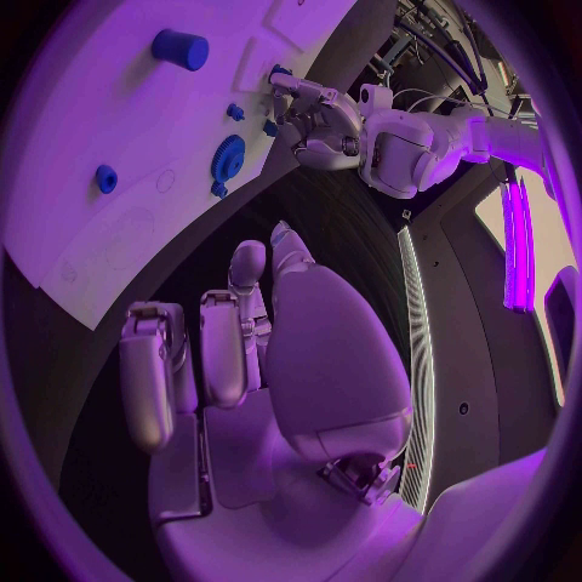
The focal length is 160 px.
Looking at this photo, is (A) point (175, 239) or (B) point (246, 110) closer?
(B) point (246, 110)

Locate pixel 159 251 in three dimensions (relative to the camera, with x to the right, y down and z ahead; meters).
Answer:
(-0.189, -0.047, 0.198)

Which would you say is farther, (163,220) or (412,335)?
(412,335)

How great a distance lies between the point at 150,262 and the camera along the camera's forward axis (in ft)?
0.621

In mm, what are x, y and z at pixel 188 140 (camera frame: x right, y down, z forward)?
(-99, -122, 120)

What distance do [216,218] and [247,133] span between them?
0.559 ft

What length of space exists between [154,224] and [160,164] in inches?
2.55

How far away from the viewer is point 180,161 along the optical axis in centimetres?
13.0

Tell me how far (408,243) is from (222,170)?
2.731 meters

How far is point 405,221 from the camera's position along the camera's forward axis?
220.1 cm

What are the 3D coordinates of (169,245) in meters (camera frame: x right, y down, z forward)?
(-0.186, -0.057, 0.216)

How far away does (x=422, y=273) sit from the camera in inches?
64.88

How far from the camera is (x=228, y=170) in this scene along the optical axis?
194 millimetres

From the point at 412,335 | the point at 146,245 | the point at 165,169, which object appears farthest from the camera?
the point at 412,335

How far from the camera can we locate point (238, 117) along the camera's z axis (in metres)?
0.140

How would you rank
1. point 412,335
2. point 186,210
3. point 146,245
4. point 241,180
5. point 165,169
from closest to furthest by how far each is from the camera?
1. point 165,169
2. point 146,245
3. point 186,210
4. point 241,180
5. point 412,335

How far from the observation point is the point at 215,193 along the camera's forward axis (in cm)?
22.0

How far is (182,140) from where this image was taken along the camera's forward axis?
0.371ft

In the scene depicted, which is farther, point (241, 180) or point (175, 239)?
point (241, 180)

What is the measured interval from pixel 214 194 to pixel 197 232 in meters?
0.089

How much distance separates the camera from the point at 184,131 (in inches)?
4.27

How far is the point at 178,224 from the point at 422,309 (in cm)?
205.2

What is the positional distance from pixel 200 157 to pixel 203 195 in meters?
0.062
